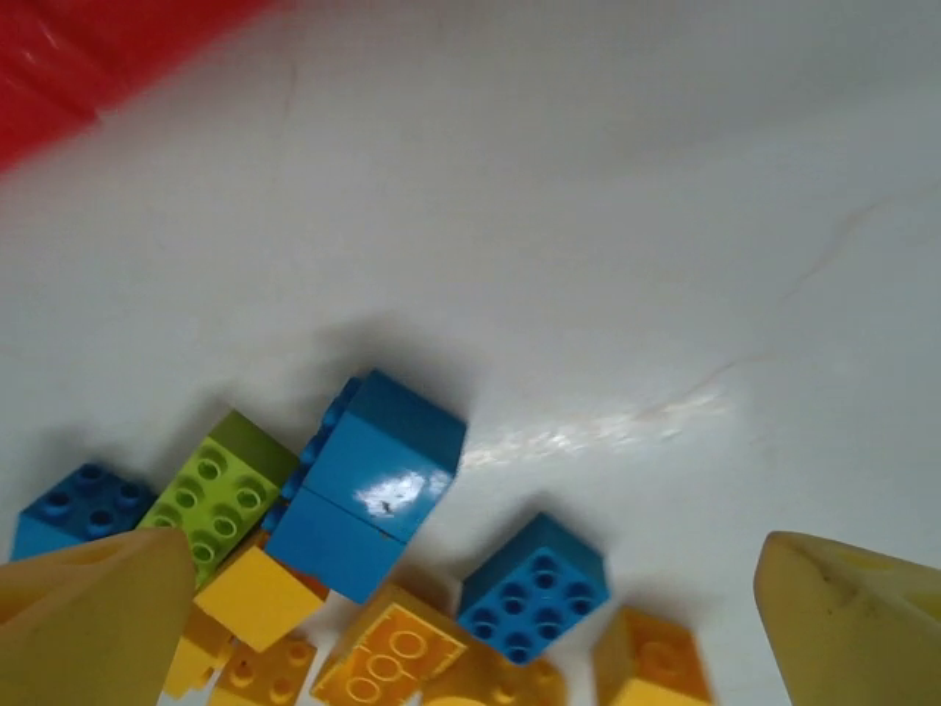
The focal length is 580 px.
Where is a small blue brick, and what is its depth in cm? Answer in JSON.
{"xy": [538, 589], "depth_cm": 19.4}
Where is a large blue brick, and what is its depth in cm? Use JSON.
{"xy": [368, 478], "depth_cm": 17.4}
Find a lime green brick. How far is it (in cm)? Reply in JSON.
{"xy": [222, 491], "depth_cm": 19.7}
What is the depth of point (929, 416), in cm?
18.0
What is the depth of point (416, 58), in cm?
16.0
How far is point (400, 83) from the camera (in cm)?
16.3
